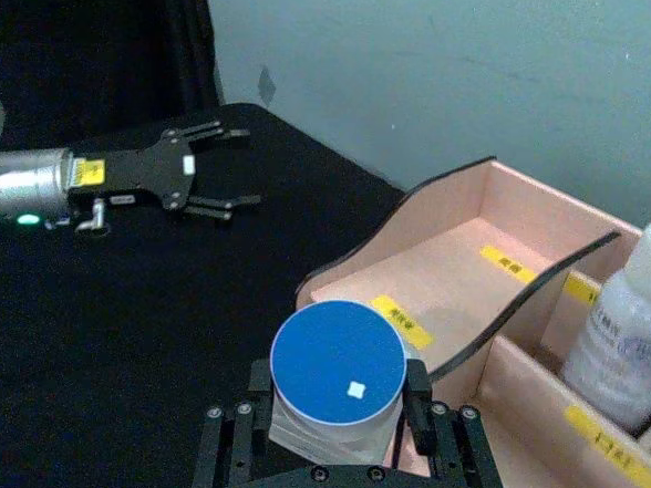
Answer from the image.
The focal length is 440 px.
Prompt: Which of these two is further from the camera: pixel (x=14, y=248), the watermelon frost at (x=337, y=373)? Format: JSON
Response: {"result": "pixel (x=14, y=248)"}

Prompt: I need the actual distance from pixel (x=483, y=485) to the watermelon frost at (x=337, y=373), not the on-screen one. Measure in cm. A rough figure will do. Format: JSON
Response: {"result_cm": 5}

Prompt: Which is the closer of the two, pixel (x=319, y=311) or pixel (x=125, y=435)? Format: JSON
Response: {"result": "pixel (x=319, y=311)"}

